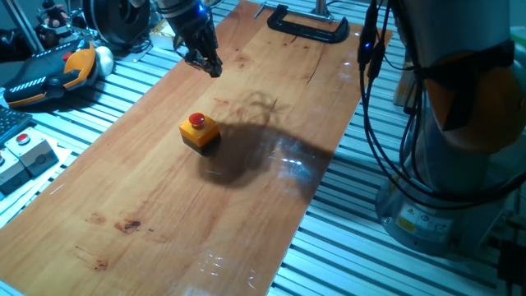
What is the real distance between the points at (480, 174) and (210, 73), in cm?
56.2
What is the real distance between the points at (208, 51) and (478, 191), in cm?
57.6
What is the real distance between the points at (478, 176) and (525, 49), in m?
0.22
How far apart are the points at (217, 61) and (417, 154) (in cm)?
45.8
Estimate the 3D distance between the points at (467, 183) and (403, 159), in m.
0.12
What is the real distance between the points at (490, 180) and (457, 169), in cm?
6.3
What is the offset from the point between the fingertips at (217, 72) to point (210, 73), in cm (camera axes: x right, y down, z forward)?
-1.2, 0.6, -2.2
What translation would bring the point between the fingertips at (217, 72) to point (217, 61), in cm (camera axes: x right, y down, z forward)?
0.2, -2.2, -1.9
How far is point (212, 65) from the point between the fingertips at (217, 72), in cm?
3.5
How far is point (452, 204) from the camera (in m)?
0.67
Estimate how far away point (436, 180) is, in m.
0.66
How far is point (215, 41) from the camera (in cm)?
82.7
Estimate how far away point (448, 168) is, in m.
0.66
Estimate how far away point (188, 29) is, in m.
0.73
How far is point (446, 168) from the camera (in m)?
0.66
